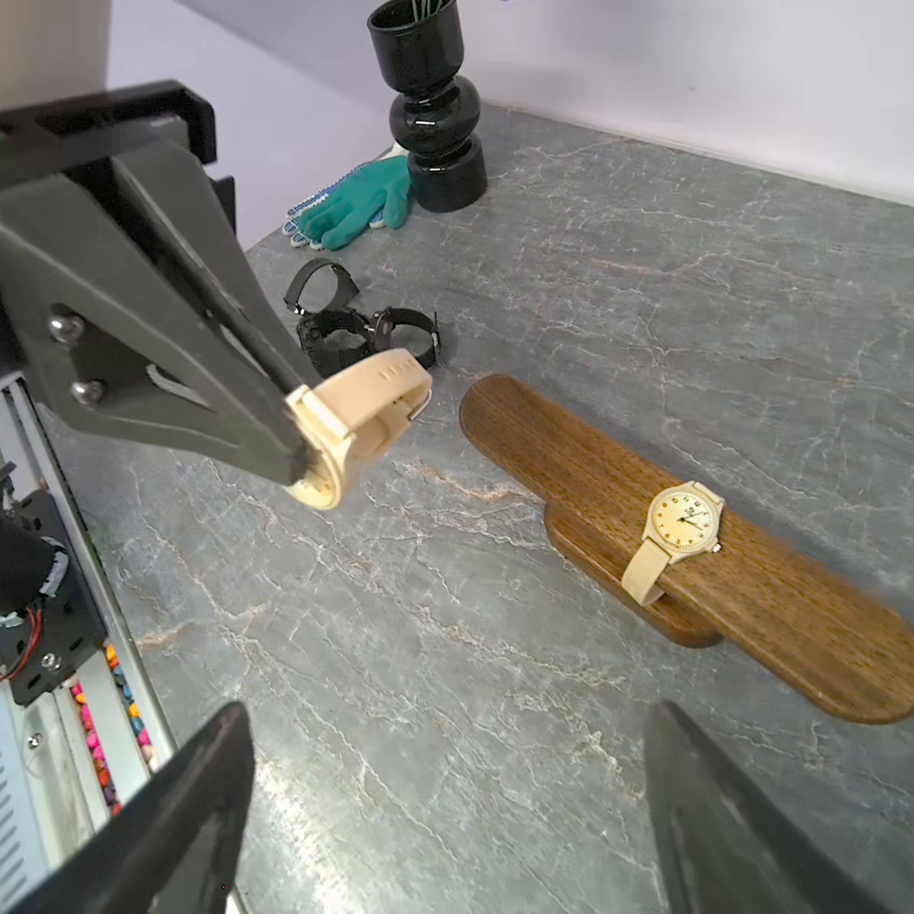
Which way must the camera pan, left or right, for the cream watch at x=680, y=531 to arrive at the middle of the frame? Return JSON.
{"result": "right"}
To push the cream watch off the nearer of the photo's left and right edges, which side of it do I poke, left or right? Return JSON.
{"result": "left"}
